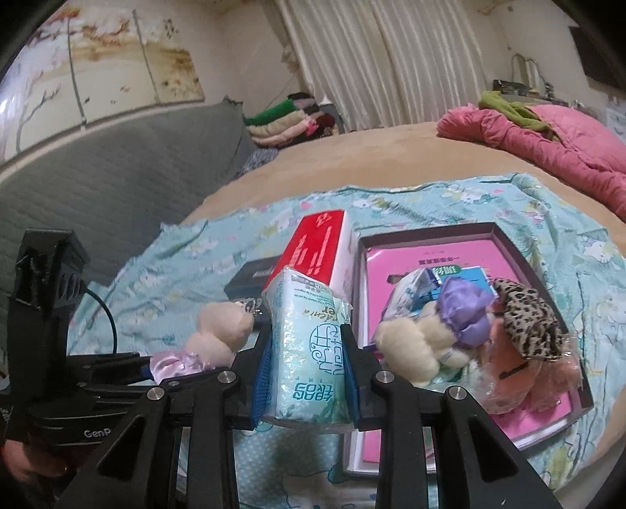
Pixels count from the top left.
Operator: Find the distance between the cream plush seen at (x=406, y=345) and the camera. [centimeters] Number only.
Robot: 16.5
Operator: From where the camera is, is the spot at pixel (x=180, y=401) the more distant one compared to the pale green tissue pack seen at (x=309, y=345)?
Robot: no
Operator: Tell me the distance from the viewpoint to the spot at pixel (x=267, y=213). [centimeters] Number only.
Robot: 64.2
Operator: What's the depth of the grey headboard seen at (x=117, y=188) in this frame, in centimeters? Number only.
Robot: 64.8
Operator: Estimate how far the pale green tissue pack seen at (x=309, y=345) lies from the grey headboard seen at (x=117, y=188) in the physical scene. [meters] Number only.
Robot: 0.949
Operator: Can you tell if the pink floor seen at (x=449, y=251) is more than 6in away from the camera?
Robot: yes
